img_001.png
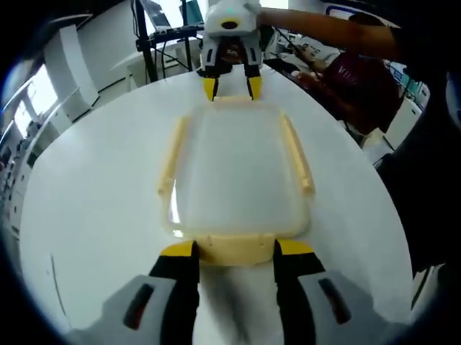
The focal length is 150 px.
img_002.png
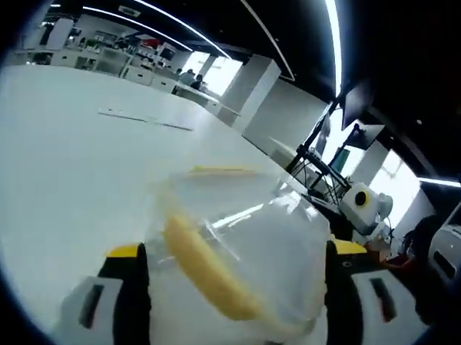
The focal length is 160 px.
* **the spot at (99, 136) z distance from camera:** 19.8 cm
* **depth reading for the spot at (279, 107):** 475.7 cm
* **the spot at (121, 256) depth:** 7.2 cm
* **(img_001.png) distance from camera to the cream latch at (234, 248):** 10.6 cm
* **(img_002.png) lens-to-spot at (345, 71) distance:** 210.6 cm
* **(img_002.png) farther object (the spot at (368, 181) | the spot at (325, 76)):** The spot at (368, 181)
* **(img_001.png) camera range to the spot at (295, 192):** 14.9 cm
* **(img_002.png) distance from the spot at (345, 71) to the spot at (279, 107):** 274.1 cm
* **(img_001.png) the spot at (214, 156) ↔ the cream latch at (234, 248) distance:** 10.7 cm
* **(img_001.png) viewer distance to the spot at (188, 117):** 22.5 cm
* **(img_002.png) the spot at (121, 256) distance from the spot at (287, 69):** 510.4 cm
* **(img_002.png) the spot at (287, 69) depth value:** 379.0 cm
